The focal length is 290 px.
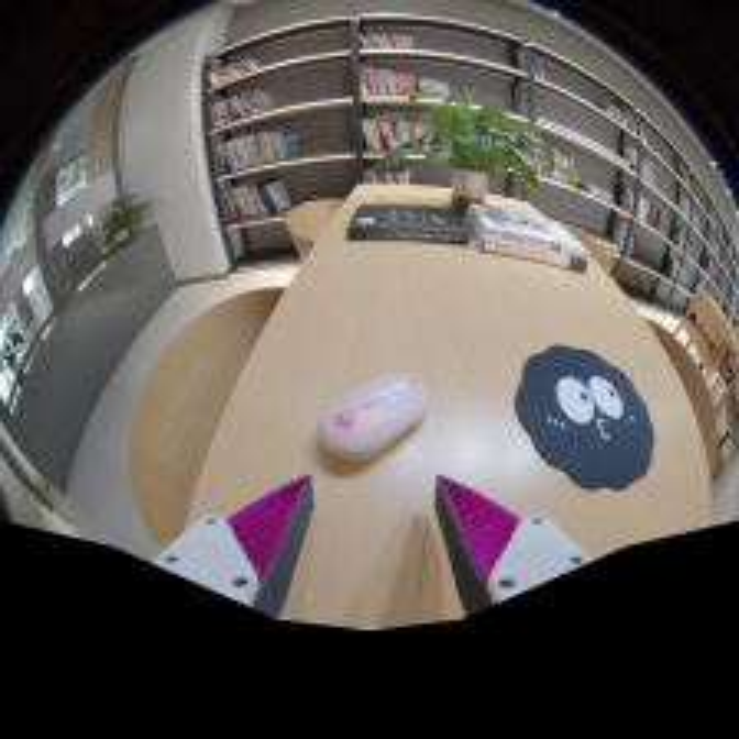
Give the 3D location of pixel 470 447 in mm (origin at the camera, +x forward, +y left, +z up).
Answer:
(238, -88, -69)

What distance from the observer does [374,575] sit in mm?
168

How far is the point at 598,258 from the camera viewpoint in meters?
0.683

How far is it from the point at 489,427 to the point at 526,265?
396 millimetres

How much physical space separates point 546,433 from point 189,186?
2.388 m

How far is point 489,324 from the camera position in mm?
353

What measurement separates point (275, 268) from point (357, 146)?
1164 mm

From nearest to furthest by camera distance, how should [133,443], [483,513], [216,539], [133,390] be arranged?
[216,539] < [483,513] < [133,443] < [133,390]

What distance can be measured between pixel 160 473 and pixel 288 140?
2.140m

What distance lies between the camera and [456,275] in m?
0.442

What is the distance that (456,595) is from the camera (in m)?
0.151

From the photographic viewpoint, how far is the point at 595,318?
37.0 centimetres

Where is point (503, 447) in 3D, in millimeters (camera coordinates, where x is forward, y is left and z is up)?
(236, -120, -71)

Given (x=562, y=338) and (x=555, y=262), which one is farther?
(x=555, y=262)

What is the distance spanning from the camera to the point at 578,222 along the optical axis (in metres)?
1.750

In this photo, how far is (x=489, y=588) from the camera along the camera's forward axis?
2.34 inches

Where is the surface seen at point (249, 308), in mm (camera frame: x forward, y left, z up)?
(484, 219, 109)

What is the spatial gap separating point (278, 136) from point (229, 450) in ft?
6.919

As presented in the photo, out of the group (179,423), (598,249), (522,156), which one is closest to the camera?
(179,423)

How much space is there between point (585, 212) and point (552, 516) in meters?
2.698

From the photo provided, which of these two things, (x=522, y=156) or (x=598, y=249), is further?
(x=598, y=249)

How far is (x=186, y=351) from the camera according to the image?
398 millimetres
